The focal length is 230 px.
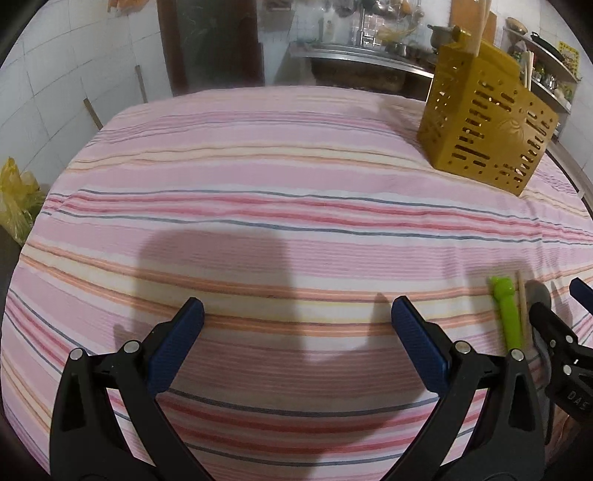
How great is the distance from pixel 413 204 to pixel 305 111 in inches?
6.84

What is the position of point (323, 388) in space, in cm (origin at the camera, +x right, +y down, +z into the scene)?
(1.3, 7.1, 8.9)

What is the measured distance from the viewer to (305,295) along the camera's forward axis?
0.118 m

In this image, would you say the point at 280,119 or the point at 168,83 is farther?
the point at 168,83

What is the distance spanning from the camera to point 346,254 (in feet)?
0.439

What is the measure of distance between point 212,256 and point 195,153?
120 millimetres

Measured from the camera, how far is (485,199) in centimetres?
16.9

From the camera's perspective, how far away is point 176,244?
13.4cm

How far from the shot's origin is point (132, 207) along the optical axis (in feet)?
0.500

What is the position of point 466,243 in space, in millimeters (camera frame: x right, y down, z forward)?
(129, 6, 139)

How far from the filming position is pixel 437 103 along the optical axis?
0.178m

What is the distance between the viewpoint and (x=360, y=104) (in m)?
0.272

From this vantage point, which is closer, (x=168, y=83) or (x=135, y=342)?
(x=135, y=342)

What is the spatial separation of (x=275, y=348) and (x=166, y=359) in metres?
0.052

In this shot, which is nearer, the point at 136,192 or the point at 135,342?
the point at 135,342

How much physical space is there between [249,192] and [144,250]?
0.282ft

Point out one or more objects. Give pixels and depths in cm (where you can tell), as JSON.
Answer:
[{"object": "table", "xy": [258, 184], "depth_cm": 16.7}, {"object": "yellow plastic bag", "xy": [14, 197]}, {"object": "utensils", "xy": [506, 314]}]

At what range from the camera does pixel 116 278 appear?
0.115 m
